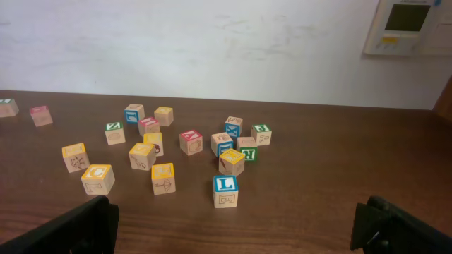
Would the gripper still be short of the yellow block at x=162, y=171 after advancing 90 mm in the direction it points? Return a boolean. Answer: True
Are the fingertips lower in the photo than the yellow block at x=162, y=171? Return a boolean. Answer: True.
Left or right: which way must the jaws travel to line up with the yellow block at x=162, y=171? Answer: Left, that's it.
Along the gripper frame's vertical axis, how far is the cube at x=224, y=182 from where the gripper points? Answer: For the arm to point straight at the cube at x=224, y=182, its up/down shift in the gripper's frame is 12.6 cm down.
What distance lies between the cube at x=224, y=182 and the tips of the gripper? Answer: 21.9 cm away.
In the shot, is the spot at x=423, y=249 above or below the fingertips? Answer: The spot at x=423, y=249 appears below the fingertips in the shot.
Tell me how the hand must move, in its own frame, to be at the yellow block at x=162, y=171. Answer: Move 8.8 cm left, 12.2 cm down and 19.6 cm forward.
